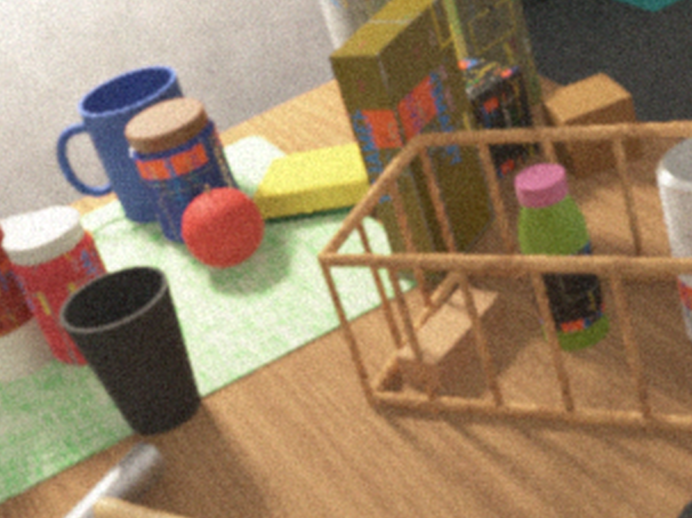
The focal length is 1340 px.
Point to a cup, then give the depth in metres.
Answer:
(135, 345), 0.862 metres

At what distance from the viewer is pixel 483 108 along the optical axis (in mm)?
1047

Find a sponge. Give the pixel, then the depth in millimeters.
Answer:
(311, 185), 1095 millimeters

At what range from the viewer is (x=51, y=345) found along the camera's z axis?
101.1 centimetres

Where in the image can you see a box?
[453, 338]

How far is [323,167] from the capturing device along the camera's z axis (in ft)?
3.67

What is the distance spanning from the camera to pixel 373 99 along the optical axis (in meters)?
0.90
